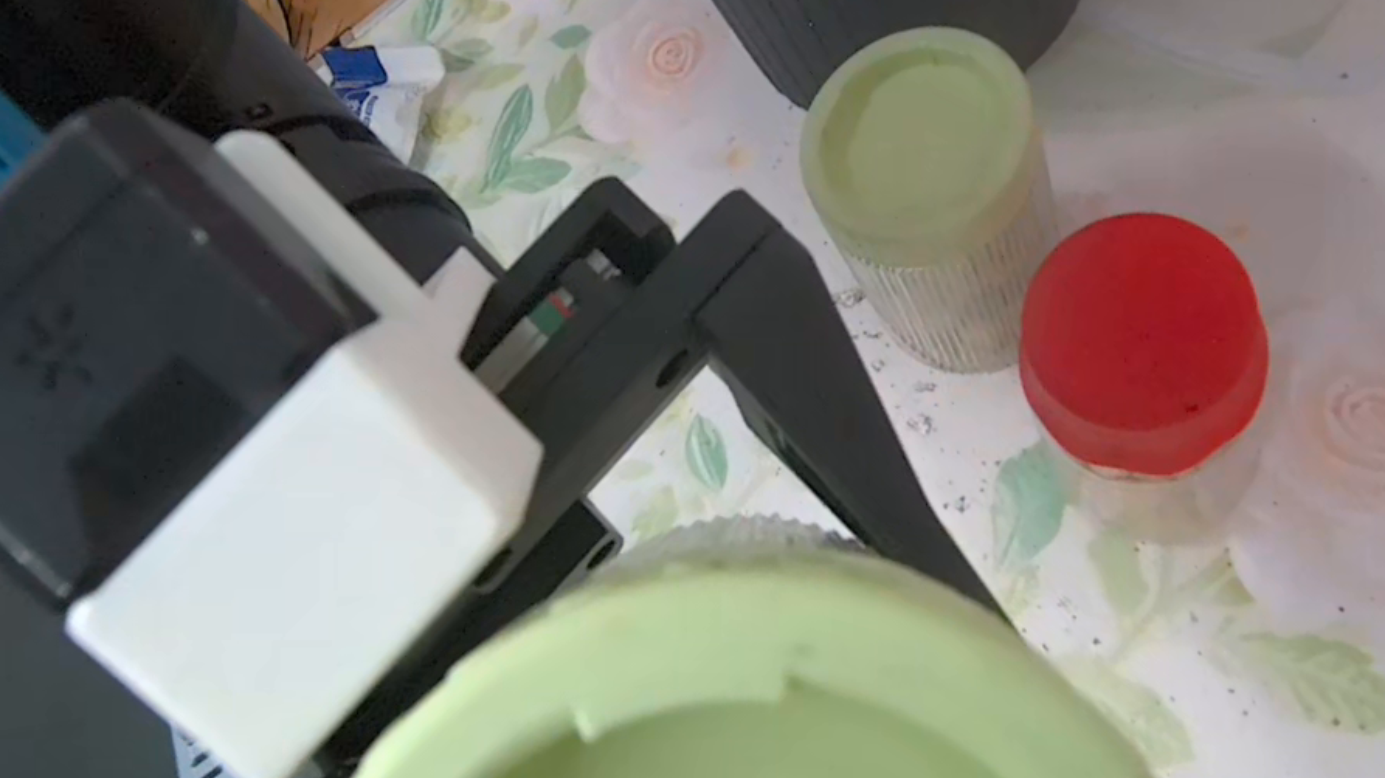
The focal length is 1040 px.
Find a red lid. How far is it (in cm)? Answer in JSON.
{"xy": [1145, 361], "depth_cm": 30.0}
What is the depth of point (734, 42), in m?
0.56
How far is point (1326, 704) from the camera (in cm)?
36.2
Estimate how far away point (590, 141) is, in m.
0.57
